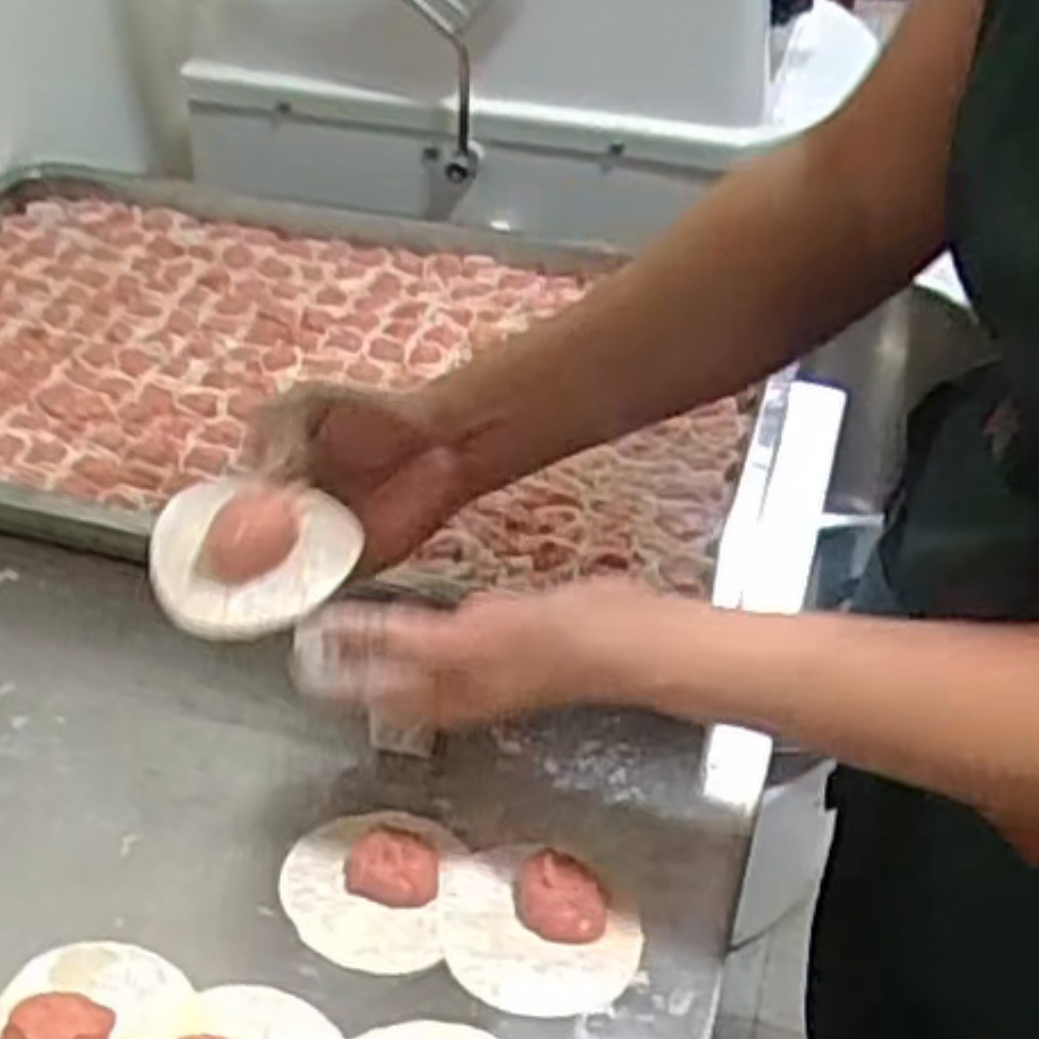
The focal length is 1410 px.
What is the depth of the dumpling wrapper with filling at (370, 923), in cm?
60.5
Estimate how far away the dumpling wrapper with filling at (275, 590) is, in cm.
57.7
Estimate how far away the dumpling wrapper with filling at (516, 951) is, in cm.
58.9
